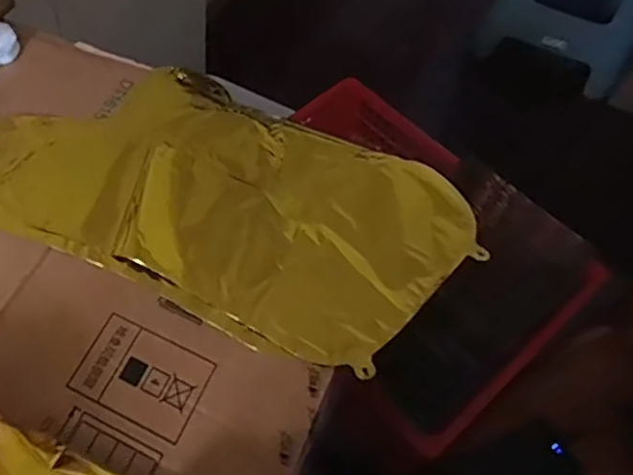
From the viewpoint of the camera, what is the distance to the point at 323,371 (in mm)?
486

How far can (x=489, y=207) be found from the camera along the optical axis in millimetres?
875

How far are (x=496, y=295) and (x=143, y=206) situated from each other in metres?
0.493

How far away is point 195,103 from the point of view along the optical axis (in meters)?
0.595

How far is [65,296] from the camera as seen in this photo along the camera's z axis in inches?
18.60

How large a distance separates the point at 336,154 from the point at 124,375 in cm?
27.1

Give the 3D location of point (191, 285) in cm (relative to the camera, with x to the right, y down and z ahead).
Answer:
(-10.0, 3.8, 49.5)

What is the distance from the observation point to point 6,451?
0.382 m

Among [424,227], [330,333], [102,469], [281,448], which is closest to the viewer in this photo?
[102,469]

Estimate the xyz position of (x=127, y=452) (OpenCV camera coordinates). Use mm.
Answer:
(-130, 147, 426)

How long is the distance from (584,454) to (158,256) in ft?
2.114

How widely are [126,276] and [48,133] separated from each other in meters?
0.172

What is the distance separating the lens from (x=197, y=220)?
20.34 inches

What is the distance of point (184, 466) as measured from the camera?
0.429 metres

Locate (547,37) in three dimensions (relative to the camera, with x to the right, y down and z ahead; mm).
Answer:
(608, -539, 1806)

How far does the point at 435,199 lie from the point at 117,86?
318 mm

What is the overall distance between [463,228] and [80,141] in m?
0.351

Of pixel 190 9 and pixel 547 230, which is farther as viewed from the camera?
pixel 190 9

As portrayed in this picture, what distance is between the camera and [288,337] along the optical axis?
49.4cm

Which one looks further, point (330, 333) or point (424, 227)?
point (424, 227)

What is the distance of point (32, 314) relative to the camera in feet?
1.504

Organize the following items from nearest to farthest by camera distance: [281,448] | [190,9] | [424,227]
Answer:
[281,448], [424,227], [190,9]

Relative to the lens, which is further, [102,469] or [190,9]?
[190,9]
